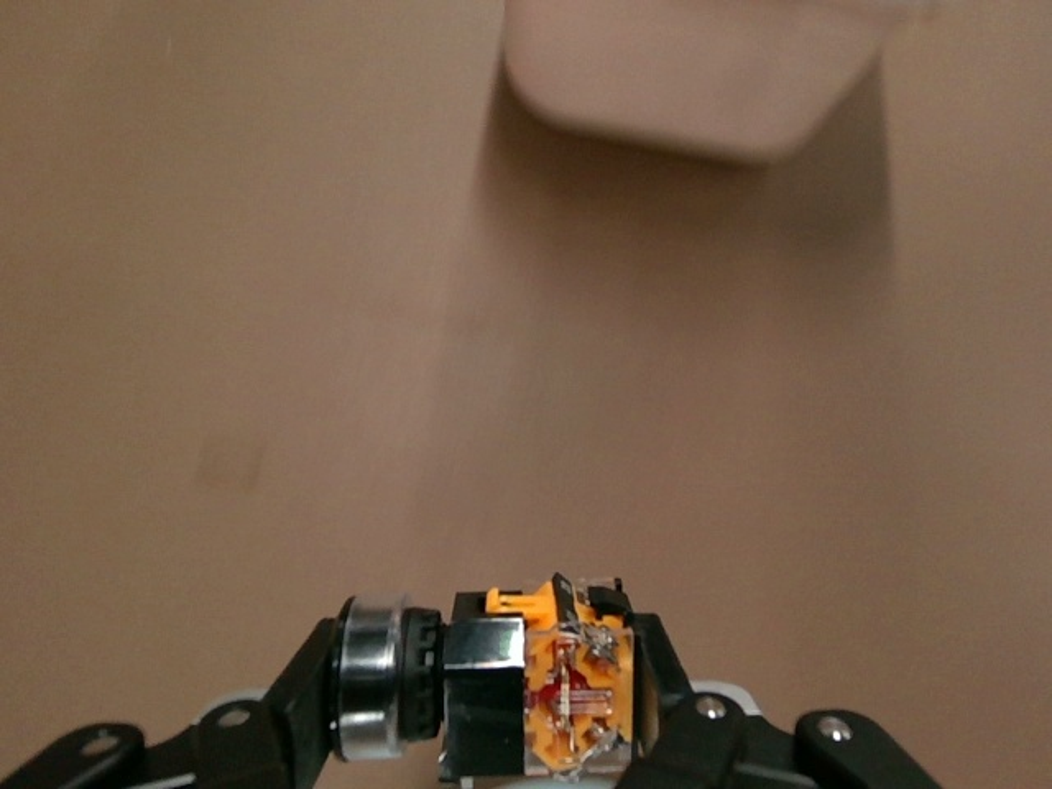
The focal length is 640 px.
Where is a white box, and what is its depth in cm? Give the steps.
Position in the image: (707, 74)
Edge pixels: (510, 81), (857, 81)
Size in the image = 857 - 510 = 347 px
Actual size ≈ 18.2 cm
Depth = focal length · actual size / size in the image = 640 · 18.2 / 347 = 33.6 cm
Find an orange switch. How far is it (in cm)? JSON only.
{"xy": [543, 692], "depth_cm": 13.2}
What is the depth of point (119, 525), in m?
0.285
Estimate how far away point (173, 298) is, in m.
0.325
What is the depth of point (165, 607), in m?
0.276
